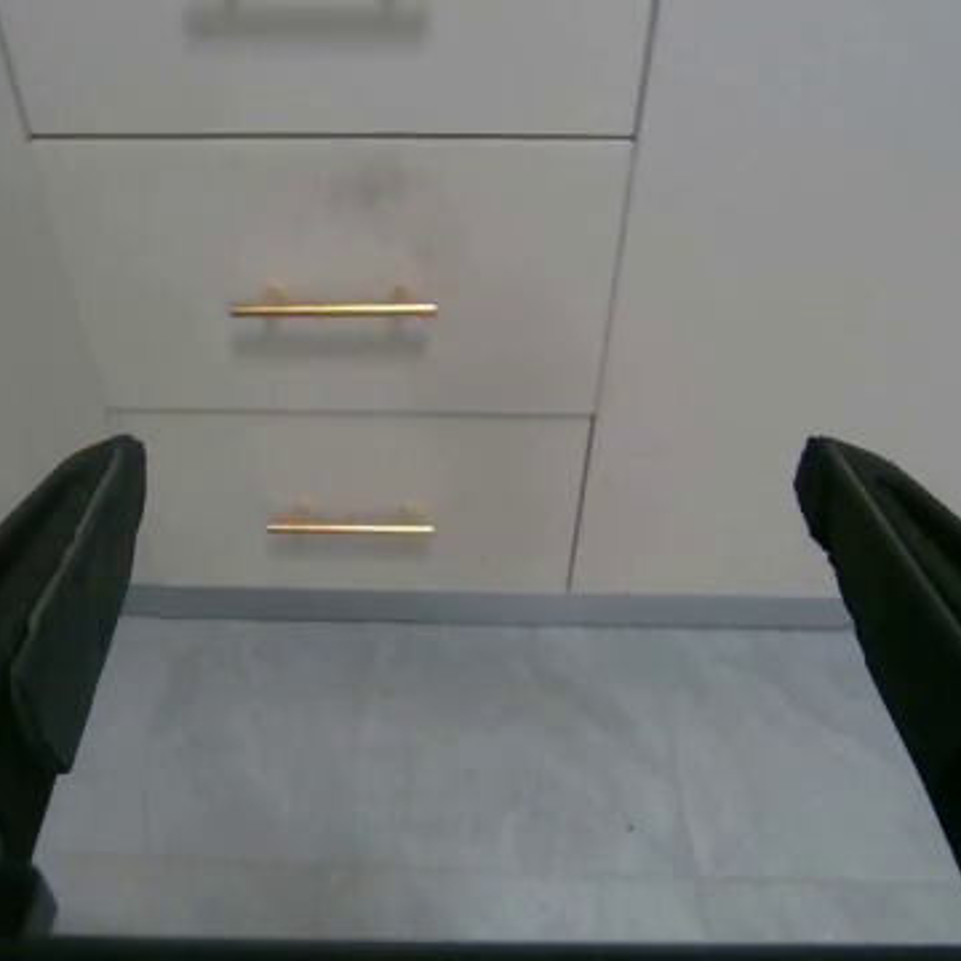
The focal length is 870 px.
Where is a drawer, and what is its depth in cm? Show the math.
Location: (129, 65)
Edge pixels: (14, 68), (639, 68)
Size in the image = 639 − 14 = 625 px
Real size ≈ 40.8 cm
Depth = focal length × real size / size in the image = 870 × 40.8 / 625 = 56.8 cm
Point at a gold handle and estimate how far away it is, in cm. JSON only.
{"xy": [276, 308], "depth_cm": 68.1}
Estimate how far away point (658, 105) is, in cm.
58.6
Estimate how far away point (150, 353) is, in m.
0.721
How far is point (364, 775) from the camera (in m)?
0.780
